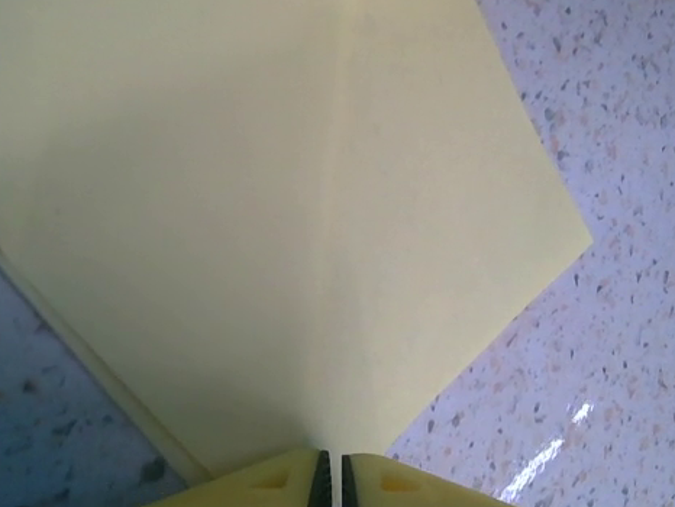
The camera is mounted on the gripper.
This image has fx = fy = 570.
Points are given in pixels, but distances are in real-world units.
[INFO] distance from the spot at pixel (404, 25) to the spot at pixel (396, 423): 7.3 cm.
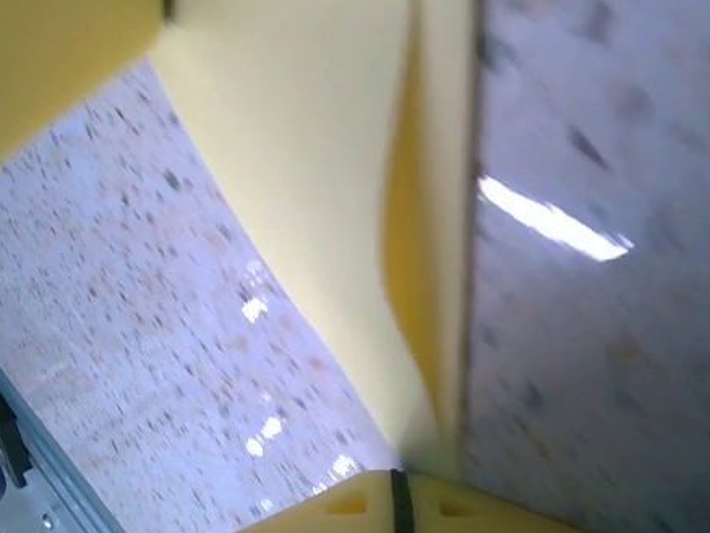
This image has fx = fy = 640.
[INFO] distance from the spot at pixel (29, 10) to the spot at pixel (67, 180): 8.5 cm.
